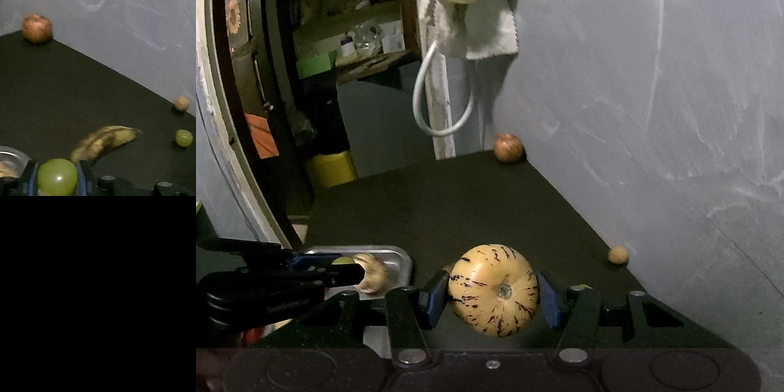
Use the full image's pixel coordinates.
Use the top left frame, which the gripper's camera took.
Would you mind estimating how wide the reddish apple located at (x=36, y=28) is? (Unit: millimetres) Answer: ~67 mm
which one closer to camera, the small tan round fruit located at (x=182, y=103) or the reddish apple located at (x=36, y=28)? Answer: the small tan round fruit
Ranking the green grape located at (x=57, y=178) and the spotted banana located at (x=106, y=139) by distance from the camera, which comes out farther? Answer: the spotted banana
